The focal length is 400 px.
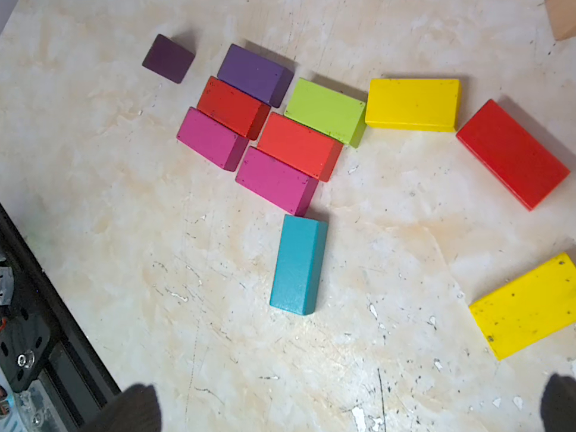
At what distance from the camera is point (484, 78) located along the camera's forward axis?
240 mm

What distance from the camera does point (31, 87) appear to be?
50.3cm

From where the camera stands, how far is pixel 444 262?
9.73 inches

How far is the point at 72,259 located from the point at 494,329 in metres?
0.389

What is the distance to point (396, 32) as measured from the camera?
274 millimetres

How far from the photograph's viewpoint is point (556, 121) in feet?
0.711

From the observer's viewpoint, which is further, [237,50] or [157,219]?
[157,219]

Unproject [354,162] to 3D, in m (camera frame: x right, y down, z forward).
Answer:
(0.050, -0.037, 0.284)

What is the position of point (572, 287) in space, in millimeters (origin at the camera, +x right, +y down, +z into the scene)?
(152, 36, 197)

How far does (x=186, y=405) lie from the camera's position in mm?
345

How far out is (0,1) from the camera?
597mm

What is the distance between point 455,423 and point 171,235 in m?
0.259

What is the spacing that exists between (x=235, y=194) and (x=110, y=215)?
14.5cm

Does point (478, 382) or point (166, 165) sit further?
point (166, 165)

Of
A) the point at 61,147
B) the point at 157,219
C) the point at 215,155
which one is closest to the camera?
the point at 215,155

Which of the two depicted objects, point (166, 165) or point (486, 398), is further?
point (166, 165)

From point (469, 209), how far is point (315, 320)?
12.9 centimetres

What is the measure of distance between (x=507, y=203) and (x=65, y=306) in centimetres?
41.2

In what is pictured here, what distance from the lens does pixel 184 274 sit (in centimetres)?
35.9

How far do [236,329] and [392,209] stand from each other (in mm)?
149

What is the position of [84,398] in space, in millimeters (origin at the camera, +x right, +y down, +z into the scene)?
(-174, 147, 402)

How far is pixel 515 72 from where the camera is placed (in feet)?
0.755

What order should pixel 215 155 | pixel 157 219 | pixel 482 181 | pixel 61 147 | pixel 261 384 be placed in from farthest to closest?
pixel 61 147
pixel 157 219
pixel 215 155
pixel 261 384
pixel 482 181
